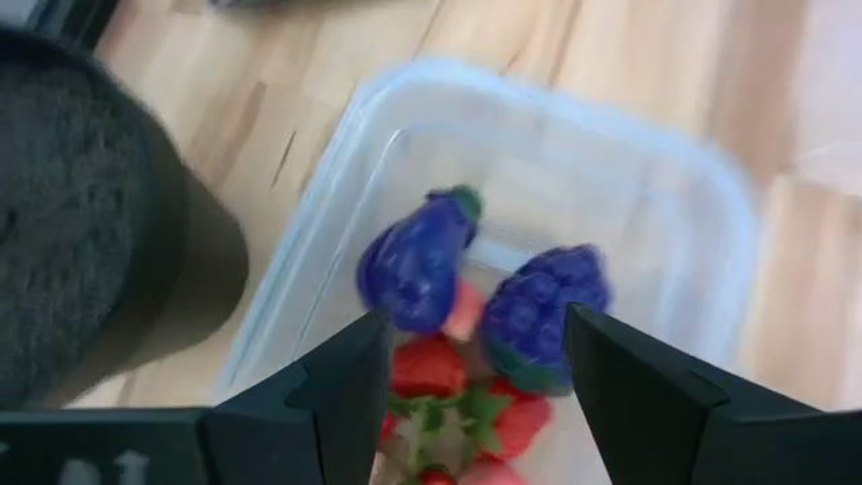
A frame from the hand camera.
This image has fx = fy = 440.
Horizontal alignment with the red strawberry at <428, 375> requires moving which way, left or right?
Left.
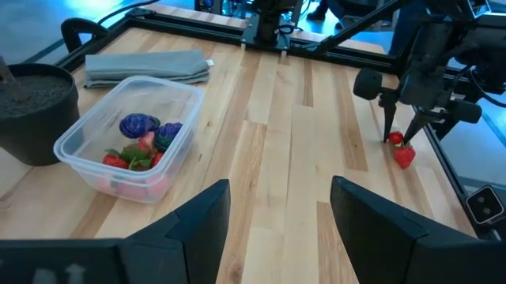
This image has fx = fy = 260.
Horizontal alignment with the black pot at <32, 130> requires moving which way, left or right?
Left.
